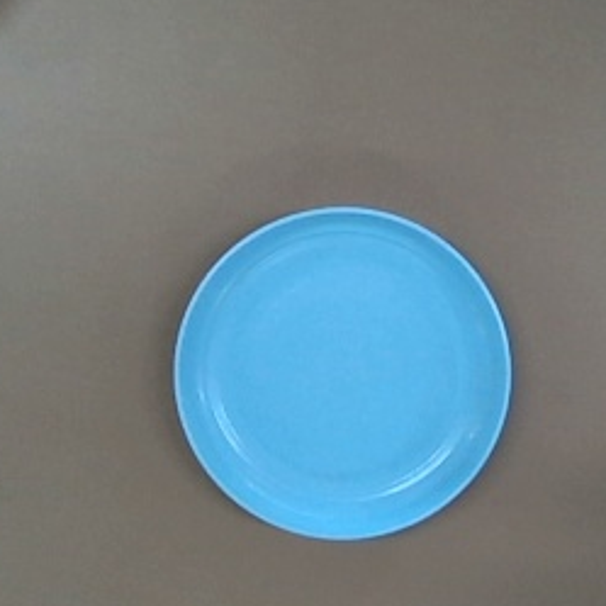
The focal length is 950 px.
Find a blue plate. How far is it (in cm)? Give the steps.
Pixel: (344, 349)
Opposite edges: (225, 491), (459, 256)
Size in the image = sqrt((459 - 225)**2 + (491 - 256)**2) = 332 px
Real size ~ 20.1 cm
Distance = focal length * real size / size in the image = 950 * 20.1 / 332 = 57.5 cm
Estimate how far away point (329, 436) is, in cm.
58.1
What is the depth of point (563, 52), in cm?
55.4
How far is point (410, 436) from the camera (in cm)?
58.0
